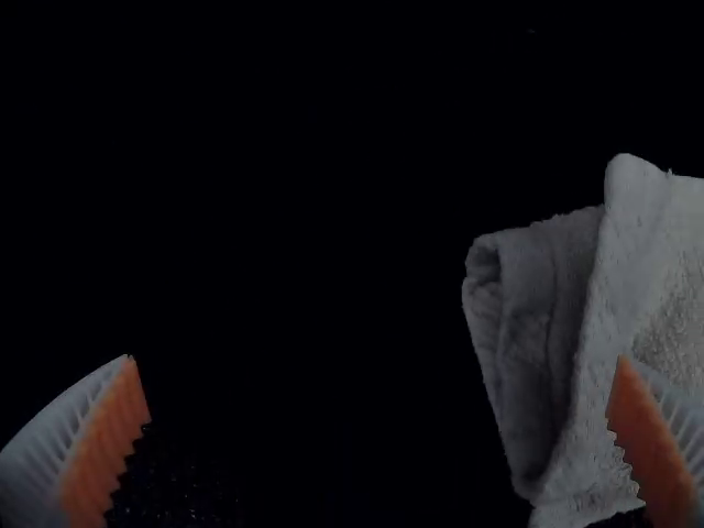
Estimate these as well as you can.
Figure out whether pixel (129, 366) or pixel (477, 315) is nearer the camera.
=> pixel (129, 366)
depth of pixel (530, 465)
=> 155 millimetres
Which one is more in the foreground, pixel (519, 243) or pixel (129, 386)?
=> pixel (129, 386)
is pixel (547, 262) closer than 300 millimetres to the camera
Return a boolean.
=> true
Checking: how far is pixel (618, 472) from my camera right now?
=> 154 millimetres
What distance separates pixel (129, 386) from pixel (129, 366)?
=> 4 millimetres
